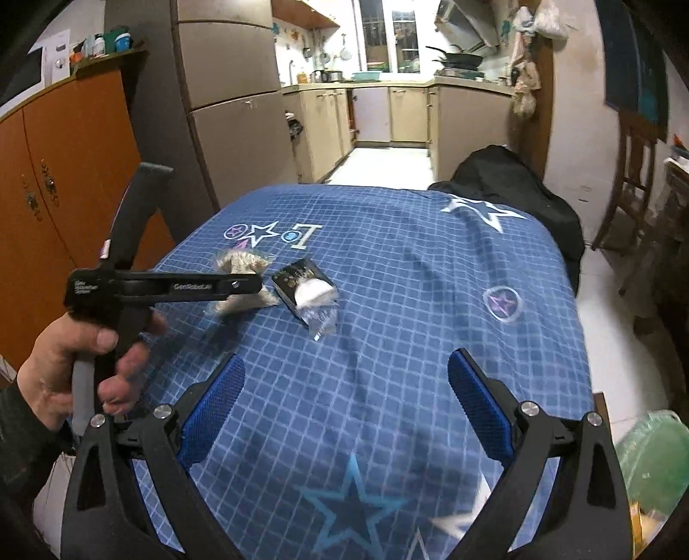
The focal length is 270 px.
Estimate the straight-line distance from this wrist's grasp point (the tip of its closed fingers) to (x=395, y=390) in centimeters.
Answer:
7.4

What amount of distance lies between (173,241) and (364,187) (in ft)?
2.792

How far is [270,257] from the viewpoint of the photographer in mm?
325

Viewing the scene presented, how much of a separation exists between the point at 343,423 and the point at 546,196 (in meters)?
1.323

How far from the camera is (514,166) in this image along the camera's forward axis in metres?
1.005

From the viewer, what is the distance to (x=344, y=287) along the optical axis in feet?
0.877

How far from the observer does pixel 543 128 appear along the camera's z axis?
0.841 meters

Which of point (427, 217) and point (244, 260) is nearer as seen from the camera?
point (244, 260)

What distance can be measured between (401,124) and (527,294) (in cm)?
286.7

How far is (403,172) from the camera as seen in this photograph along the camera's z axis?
1989mm

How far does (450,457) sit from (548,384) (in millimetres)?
101

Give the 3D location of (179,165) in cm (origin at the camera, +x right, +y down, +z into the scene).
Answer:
(-58.8, -41.6, 72.1)

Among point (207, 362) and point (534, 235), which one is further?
point (534, 235)

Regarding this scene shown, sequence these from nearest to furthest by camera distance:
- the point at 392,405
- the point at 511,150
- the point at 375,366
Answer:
the point at 392,405 < the point at 375,366 < the point at 511,150

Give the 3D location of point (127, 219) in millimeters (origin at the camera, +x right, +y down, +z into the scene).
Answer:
(-150, -44, 129)

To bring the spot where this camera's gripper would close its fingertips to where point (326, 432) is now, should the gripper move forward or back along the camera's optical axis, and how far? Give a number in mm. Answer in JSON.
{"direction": "forward", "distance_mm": 32}

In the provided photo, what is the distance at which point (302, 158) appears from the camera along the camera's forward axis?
156.8cm

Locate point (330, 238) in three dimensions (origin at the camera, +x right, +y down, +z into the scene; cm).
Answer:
(-2.3, -6.0, 34.2)

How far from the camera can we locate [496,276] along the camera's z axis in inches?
9.76

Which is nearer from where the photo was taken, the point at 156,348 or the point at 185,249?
the point at 156,348

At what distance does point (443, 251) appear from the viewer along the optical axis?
291 millimetres

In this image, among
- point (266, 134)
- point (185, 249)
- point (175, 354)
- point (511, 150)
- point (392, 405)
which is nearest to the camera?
point (392, 405)

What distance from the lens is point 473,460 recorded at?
0.431ft

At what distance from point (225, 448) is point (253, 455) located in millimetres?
25

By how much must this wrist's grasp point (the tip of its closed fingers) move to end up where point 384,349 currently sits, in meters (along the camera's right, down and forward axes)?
(0.029, 0.016, 0.079)

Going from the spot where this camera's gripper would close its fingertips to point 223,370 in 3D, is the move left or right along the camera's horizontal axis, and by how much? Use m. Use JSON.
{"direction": "left", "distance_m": 0.050}

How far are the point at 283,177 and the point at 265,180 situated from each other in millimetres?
150
